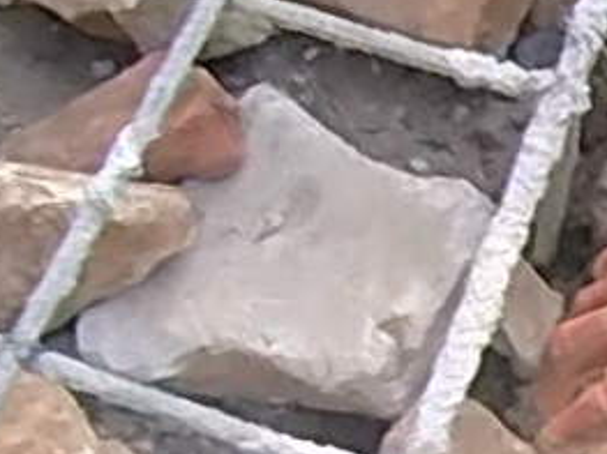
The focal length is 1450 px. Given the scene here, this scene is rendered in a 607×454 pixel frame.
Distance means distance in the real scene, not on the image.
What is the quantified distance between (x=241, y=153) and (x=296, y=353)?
5.42 inches

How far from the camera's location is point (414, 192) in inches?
34.63

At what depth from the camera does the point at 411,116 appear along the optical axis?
39.27 inches

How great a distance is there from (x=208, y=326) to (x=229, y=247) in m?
0.052

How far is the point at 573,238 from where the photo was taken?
3.056 feet

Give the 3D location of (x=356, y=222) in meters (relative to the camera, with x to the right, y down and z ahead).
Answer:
(0.032, -0.003, 0.870)

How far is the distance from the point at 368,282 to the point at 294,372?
2.80 inches

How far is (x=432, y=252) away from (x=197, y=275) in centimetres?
14.6

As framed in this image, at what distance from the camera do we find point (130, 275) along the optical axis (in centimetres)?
88.0

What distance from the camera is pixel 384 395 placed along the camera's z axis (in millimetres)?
856

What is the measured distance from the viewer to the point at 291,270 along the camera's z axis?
86.3cm

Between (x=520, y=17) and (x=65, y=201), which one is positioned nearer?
(x=65, y=201)

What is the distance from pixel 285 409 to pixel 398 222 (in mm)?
156

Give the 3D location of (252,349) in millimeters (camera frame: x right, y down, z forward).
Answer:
(-30, 73, 870)

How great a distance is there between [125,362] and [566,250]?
29.0 cm

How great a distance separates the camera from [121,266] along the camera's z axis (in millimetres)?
862

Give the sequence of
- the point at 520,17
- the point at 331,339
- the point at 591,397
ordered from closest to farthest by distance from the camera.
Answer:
the point at 591,397
the point at 331,339
the point at 520,17

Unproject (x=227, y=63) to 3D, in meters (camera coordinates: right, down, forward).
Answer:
(-0.053, -0.115, 1.044)

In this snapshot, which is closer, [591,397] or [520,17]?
[591,397]

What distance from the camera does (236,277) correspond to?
34.56 inches

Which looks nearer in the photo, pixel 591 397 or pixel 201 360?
pixel 591 397

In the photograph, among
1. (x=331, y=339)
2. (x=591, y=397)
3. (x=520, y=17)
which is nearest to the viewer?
(x=591, y=397)

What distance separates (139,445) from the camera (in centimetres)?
91.3
